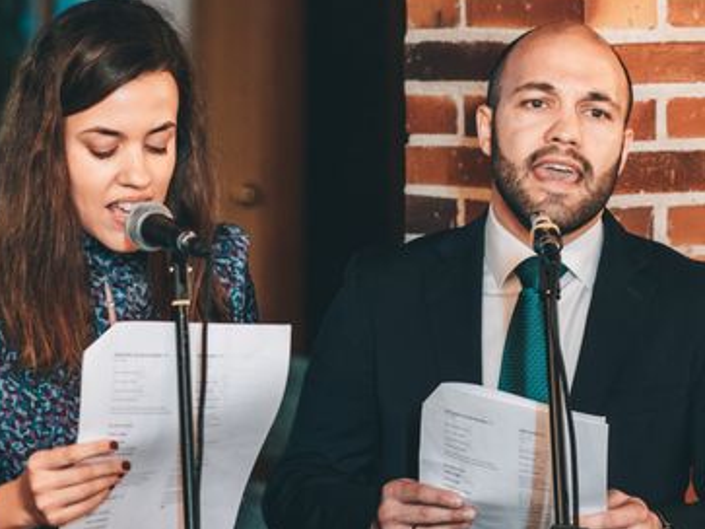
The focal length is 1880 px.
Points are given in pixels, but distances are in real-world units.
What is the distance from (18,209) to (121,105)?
0.18 m

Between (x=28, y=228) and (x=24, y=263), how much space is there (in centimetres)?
5

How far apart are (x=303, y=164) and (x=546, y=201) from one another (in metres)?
4.82

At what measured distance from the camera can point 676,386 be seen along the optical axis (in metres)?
2.43

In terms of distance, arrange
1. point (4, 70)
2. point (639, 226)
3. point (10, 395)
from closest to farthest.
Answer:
point (10, 395) < point (639, 226) < point (4, 70)

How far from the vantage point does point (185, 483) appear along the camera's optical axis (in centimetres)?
209

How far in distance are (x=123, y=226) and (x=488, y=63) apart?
80 centimetres

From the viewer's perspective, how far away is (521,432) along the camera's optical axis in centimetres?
218

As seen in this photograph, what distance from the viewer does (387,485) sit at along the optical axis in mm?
2309

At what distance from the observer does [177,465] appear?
2298 millimetres

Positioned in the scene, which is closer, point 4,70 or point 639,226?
point 639,226

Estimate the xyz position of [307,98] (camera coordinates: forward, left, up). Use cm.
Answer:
(720, 17, 63)

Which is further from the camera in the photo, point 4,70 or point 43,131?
point 4,70

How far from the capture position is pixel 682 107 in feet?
9.61

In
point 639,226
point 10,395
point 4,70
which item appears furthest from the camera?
point 4,70

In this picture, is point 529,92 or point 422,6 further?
point 422,6

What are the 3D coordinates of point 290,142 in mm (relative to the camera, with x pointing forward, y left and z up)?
(7126, 234, 458)

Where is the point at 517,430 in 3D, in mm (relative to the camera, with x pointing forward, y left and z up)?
(2182, -192, -193)

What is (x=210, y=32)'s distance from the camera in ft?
23.5

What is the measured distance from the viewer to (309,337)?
7.49m

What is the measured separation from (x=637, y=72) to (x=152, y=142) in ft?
2.86

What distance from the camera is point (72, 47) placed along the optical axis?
7.80 feet

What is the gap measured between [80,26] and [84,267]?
306mm
